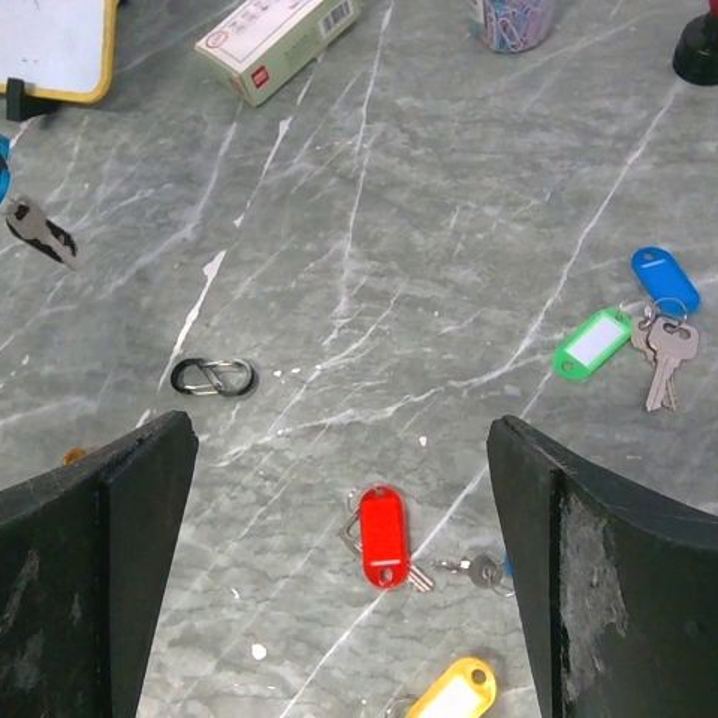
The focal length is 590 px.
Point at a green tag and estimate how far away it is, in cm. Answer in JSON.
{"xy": [602, 335], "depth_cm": 31.2}
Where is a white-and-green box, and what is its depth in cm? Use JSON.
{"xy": [269, 38], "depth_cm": 40.8}
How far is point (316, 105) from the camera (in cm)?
42.4
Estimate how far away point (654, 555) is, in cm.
6.4
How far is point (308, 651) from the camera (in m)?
0.279
